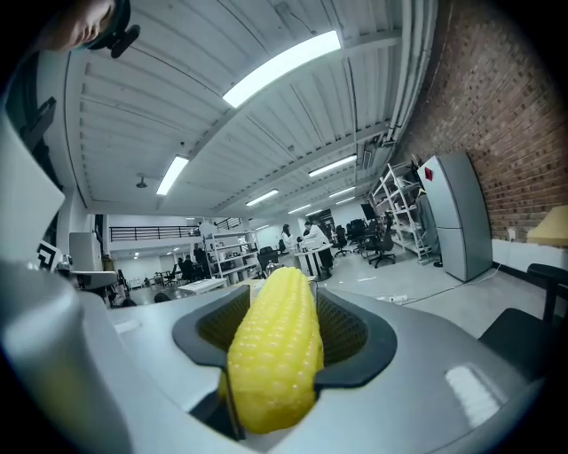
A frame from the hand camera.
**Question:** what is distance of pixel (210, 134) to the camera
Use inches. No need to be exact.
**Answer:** 59

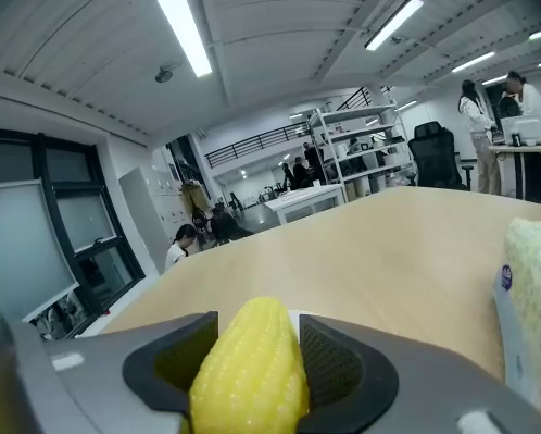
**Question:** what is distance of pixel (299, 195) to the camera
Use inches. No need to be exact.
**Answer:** 55

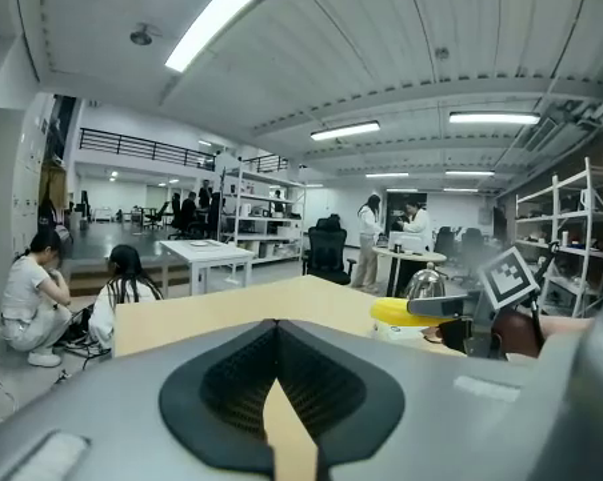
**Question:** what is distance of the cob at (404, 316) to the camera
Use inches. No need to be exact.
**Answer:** 13

